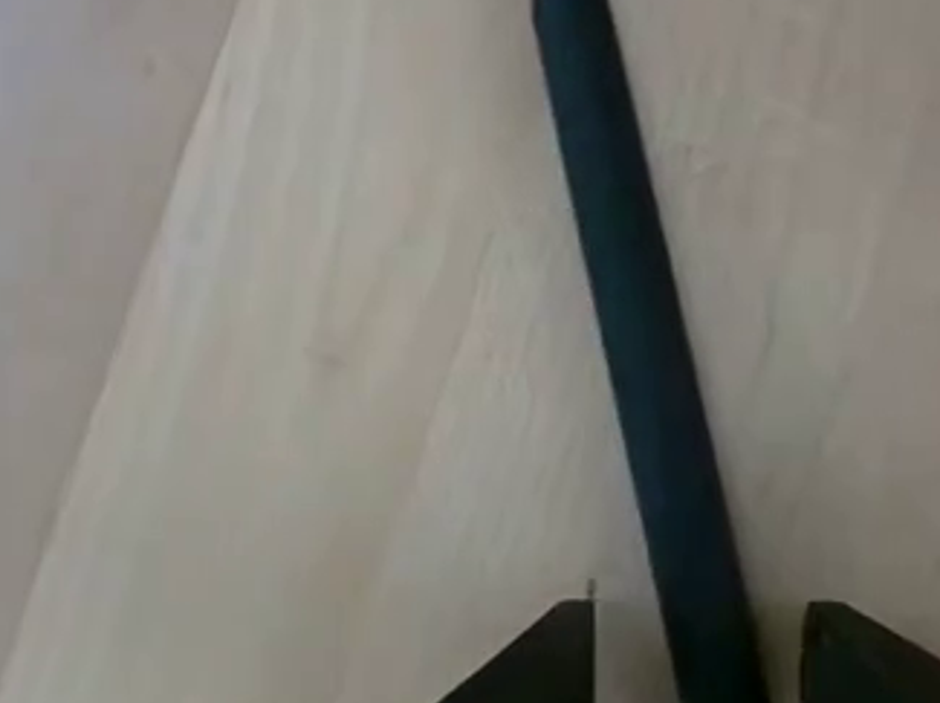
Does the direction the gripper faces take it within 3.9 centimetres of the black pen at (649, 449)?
Yes.
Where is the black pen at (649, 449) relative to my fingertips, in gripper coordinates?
Left: 0.3 centimetres, up: 2.1 centimetres, forward: 0.9 centimetres.
